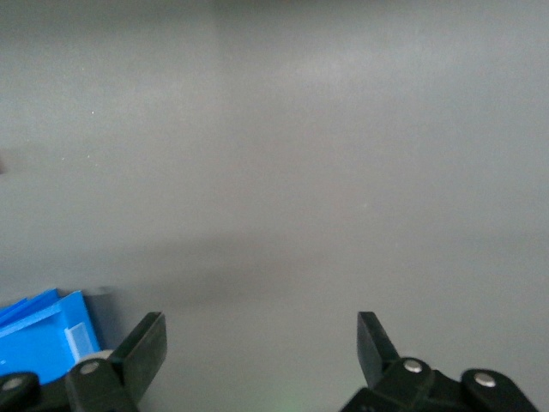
front-most of pixel x=392, y=33, pixel x=165, y=347 - Pixel x=165, y=347
measured depth of pixel x=15, y=370 - 24.2 inches
pixel x=225, y=280 depth estimate - 22.8 inches
pixel x=85, y=177 distance from lens - 21.3 inches
measured depth of pixel x=196, y=180 - 21.2 inches
